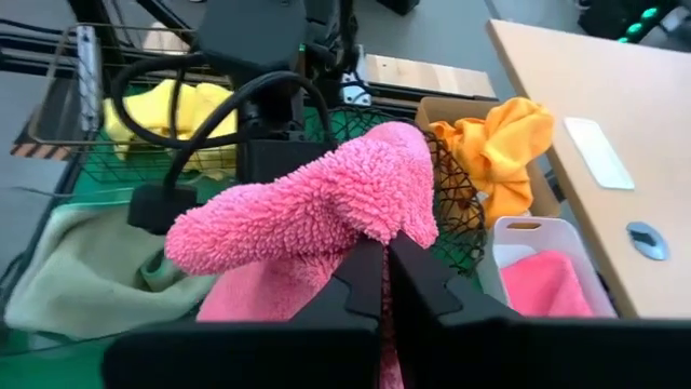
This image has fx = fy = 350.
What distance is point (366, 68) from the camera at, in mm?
About 749 mm.
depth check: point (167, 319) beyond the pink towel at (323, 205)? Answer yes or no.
Yes.
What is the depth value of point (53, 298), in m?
About 0.287 m.
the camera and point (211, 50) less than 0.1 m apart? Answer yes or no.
No.
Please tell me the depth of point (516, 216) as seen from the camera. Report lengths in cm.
About 52.1 cm.
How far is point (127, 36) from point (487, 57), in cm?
About 254.7 cm.
